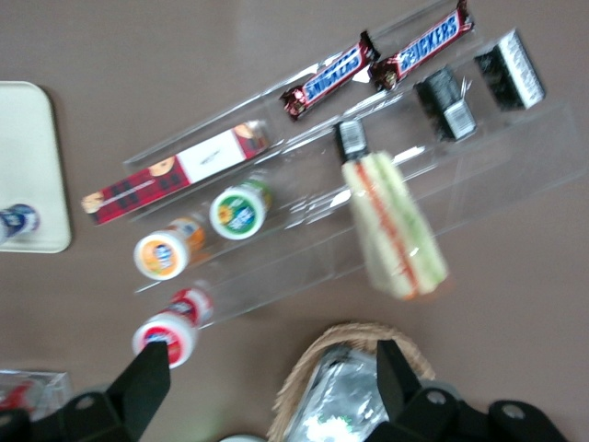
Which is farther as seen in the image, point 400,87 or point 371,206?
point 400,87

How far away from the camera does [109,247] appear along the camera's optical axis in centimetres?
58.0

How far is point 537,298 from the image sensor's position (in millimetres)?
547

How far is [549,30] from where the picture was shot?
45.9 cm

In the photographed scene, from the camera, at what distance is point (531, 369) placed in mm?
578

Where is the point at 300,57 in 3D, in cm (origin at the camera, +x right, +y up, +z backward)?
(0.3, 22.7, -48.9)

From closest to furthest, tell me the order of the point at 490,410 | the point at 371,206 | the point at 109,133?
the point at 490,410 → the point at 371,206 → the point at 109,133

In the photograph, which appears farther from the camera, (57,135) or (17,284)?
(17,284)

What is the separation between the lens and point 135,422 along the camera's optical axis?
11.1 cm

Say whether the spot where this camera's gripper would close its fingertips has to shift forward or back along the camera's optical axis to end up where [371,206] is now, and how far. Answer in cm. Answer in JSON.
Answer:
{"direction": "forward", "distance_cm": 18.1}

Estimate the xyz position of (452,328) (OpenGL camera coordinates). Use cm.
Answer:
(24.8, -17.3, -57.0)

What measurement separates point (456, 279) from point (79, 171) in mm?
613

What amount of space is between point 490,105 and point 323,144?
0.23 metres

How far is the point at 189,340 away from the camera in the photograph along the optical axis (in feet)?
1.16

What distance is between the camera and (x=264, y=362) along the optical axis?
0.61 m

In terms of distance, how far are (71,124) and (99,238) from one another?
0.598 ft

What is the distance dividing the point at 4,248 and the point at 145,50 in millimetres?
412

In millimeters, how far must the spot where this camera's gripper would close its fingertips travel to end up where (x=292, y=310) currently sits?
438

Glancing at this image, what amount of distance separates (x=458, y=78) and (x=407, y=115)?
0.08 m

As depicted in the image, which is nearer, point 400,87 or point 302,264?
point 400,87

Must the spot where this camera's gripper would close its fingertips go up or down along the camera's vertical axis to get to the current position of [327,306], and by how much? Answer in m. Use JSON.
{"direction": "down", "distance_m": 0.084}

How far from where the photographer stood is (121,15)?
494mm

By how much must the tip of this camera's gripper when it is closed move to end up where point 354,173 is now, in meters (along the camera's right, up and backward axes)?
(0.067, 0.102, -0.204)

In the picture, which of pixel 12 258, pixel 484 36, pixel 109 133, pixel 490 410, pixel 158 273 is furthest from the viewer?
pixel 12 258

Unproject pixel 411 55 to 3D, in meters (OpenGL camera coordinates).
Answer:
(0.141, 0.207, -0.439)

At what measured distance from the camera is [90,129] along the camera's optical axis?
1.758 ft

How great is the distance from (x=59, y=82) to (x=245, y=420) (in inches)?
25.11
